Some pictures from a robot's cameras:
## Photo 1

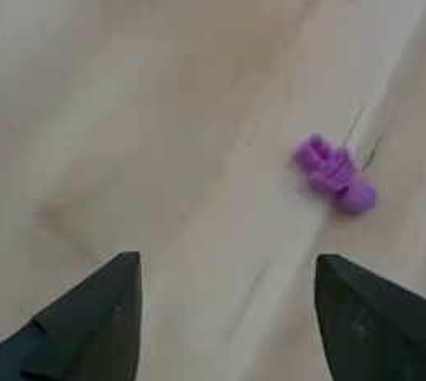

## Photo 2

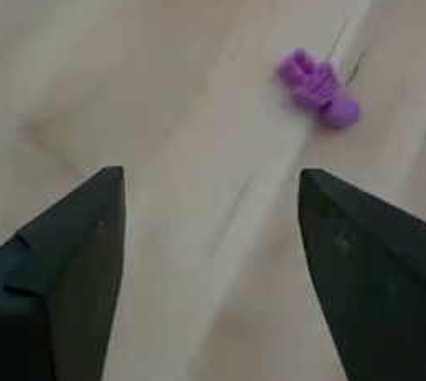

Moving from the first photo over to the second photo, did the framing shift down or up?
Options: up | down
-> down
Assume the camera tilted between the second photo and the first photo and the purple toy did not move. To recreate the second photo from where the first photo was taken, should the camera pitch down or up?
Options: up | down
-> down
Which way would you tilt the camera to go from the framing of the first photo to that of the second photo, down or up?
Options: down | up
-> down
